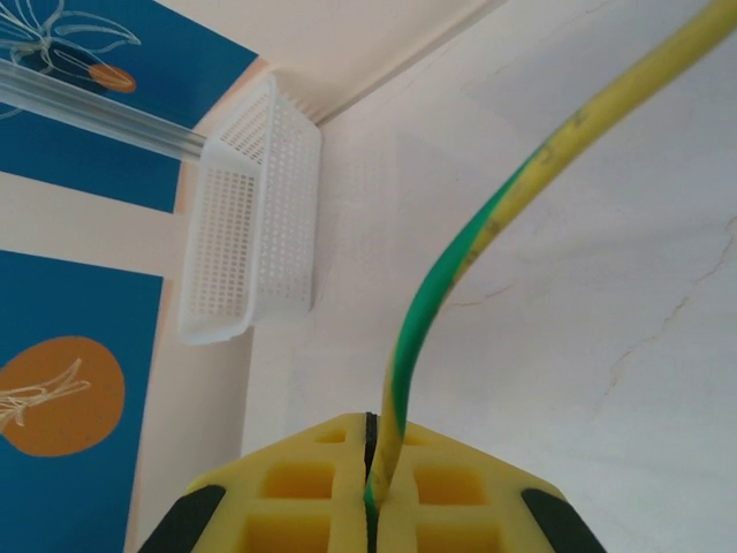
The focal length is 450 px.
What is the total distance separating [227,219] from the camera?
2.481ft

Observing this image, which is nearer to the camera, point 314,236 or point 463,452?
point 463,452

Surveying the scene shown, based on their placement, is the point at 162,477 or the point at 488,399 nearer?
the point at 488,399

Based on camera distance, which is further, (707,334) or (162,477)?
(162,477)

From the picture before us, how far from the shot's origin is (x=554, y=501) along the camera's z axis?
0.06 metres

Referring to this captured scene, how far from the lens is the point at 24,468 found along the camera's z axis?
580 millimetres

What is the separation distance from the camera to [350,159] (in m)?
0.59

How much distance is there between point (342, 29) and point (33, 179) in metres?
0.48

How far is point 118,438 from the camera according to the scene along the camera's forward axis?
25.63 inches

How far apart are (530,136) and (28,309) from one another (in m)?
0.66

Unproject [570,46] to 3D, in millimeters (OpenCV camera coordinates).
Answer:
(167, -187, 366)

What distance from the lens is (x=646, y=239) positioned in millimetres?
296

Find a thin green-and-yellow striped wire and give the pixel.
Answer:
[484,242]

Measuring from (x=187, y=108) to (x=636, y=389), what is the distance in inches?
27.17

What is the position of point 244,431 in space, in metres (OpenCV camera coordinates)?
(-0.186, 0.237, 0.689)

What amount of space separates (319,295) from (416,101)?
0.863 ft

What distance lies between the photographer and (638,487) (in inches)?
10.77

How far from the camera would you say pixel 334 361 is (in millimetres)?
539
